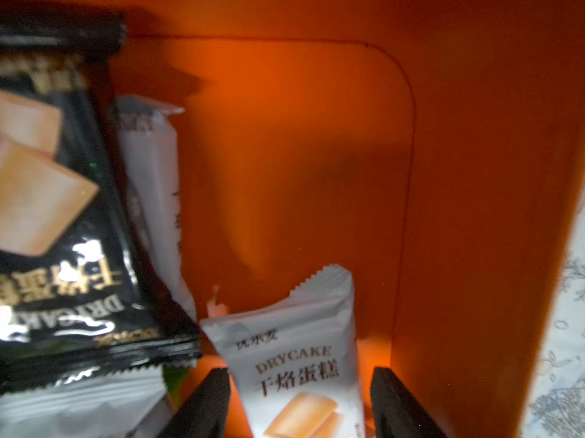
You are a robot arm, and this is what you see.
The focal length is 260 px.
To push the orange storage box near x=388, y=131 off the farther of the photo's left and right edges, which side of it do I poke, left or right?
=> right
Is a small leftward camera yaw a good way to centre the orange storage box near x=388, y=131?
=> no
